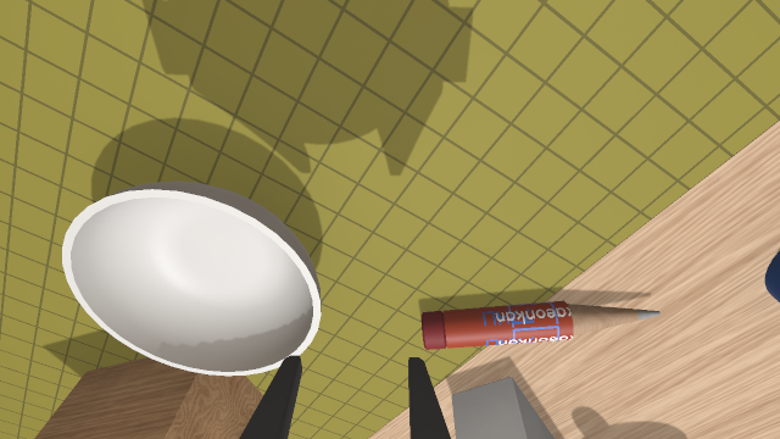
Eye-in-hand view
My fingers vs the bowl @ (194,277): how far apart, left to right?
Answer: Estimate: 3.2 inches to the left.
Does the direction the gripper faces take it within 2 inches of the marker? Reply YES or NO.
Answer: NO.
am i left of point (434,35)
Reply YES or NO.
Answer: YES.
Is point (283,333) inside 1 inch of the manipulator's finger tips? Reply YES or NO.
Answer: NO.
